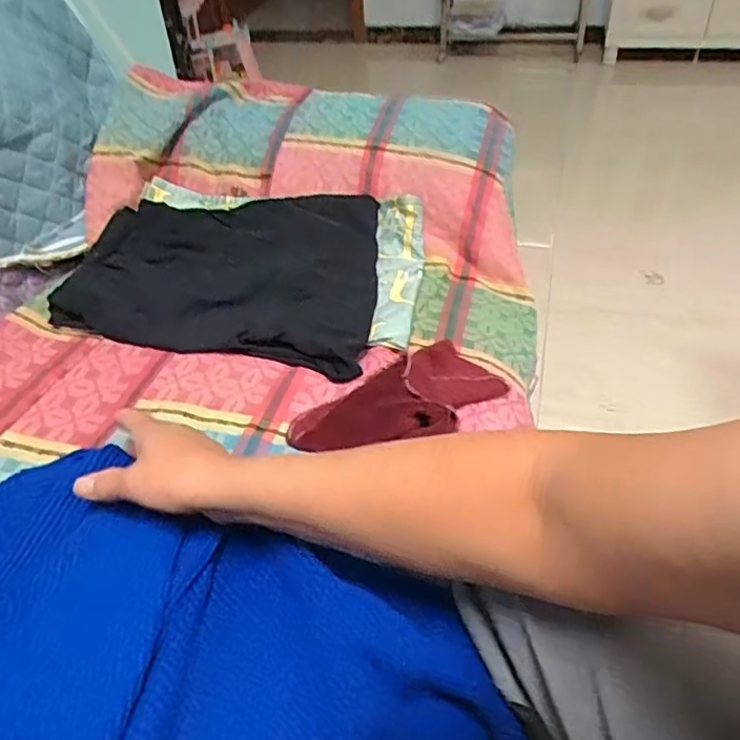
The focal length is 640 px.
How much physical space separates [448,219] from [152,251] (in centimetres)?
38.6

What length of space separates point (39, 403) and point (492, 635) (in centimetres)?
48.7

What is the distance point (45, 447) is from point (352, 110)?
0.648m

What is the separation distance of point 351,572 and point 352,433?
0.487ft

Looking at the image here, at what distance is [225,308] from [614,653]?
1.687ft

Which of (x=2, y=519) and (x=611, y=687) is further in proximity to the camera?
(x=2, y=519)

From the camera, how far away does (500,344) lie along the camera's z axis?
74.6 cm

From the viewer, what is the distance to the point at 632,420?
1.233 meters

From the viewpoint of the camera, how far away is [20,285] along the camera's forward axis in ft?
2.575

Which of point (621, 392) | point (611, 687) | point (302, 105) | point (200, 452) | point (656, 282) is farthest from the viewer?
point (656, 282)

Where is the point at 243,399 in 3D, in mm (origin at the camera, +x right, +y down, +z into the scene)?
(-126, 30, 633)

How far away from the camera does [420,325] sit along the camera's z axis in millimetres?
742

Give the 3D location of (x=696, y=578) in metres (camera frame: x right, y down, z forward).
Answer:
(0.141, 0.090, 0.277)

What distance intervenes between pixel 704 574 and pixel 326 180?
29.38 inches

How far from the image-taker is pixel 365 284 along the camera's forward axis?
749 mm

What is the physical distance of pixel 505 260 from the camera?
0.873 meters

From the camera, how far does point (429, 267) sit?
32.50 inches

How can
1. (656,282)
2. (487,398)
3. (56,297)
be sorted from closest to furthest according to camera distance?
(487,398) < (56,297) < (656,282)

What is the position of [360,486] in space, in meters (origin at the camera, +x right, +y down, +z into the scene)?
(-0.006, 0.072, 0.394)

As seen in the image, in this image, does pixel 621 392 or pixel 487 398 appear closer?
pixel 487 398

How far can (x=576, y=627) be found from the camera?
1.317ft

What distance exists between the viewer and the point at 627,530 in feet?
0.972

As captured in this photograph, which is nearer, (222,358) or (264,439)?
(264,439)
